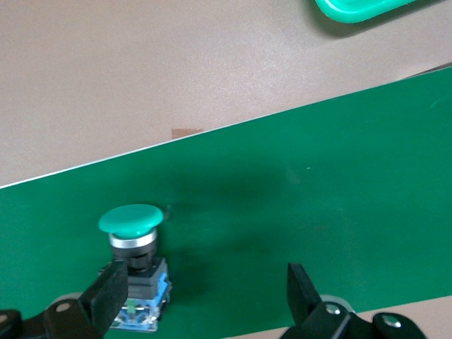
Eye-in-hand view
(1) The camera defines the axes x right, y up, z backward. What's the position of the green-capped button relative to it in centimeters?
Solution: [-6.1, -3.2, -16.8]
